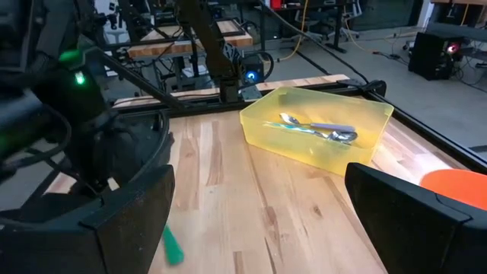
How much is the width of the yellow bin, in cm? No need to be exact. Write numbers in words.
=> twenty-eight centimetres
